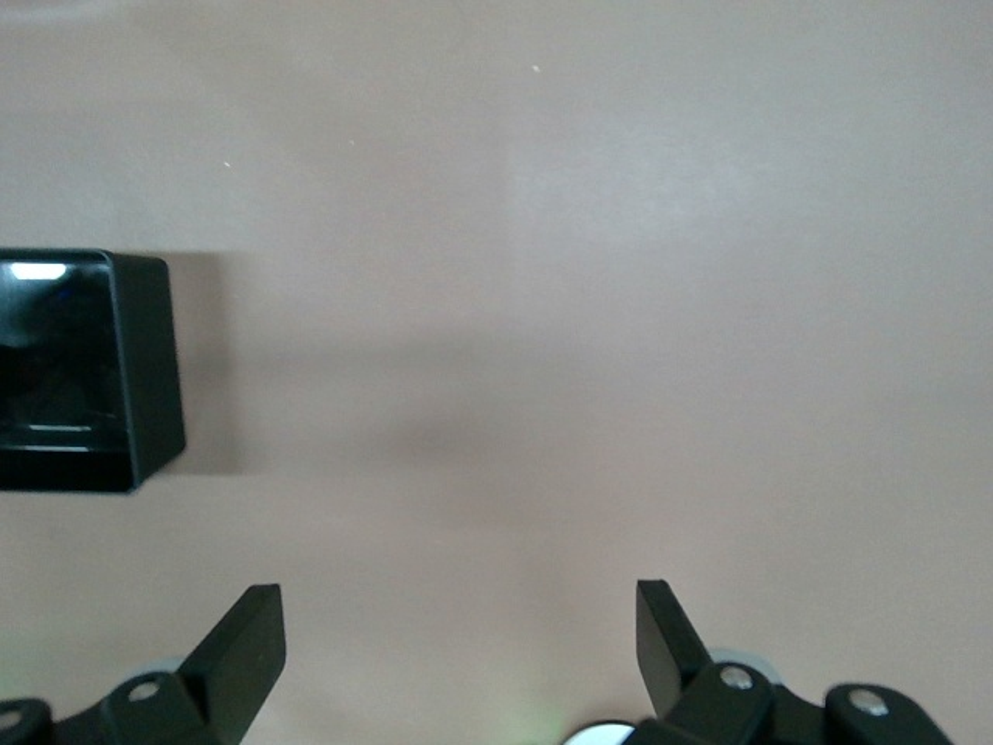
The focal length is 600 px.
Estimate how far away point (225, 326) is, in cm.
66.3
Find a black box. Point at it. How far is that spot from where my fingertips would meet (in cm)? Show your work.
Where the fingertips would meet: at (460, 593), depth ~ 16.4 cm
Black box: at (90, 407), depth ~ 66.7 cm
Forward = object depth - fingertip depth = 66.7 - 16.4 = 50.3 cm
Right of the fingertips ~ -44.8 cm
Down from the fingertips ~ -2.3 cm
Straight-line distance = sqrt(forward**2 + right**2 + down**2) = sqrt(50.3**2 + (-44.8)**2 + (-2.3)**2) = 67.4 cm
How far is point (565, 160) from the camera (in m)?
0.599
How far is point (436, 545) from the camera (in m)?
0.697
